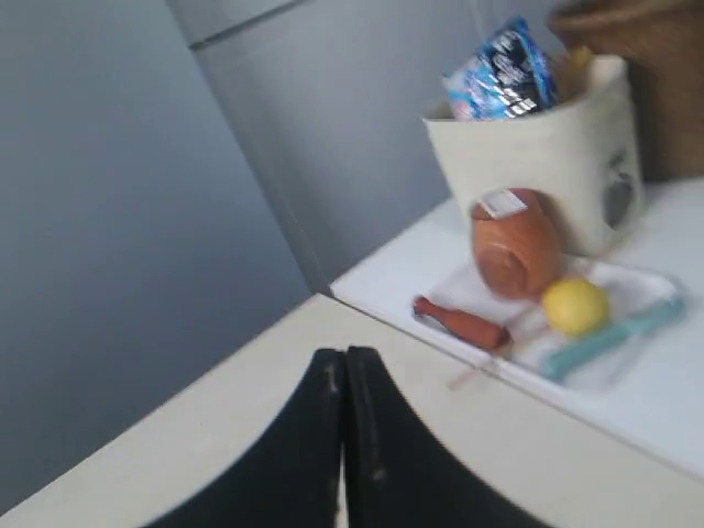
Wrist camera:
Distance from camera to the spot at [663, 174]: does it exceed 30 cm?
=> Yes
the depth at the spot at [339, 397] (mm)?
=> 92 mm
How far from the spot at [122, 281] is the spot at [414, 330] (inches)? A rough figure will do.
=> 22 in
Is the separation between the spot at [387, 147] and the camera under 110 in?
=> Yes
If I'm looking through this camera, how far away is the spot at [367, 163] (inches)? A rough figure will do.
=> 48 in
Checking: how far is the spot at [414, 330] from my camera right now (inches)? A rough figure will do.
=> 28 in
